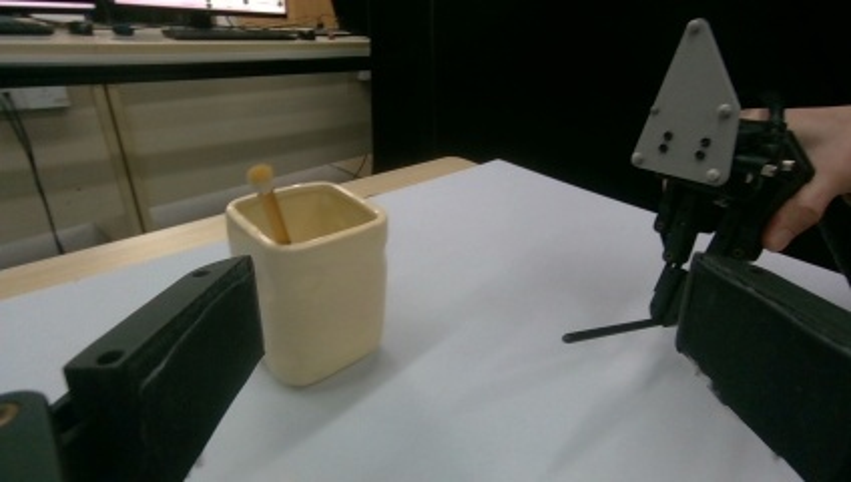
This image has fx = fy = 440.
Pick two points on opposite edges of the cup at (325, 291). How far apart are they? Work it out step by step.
Physical span ≈ 12.9 cm
Opposite edges: (294, 186), (347, 365)
Apparent span = √((347 − 294)² + (365 − 186)²) = 187 px
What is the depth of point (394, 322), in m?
0.354
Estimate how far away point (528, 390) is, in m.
0.302
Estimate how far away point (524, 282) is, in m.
0.421
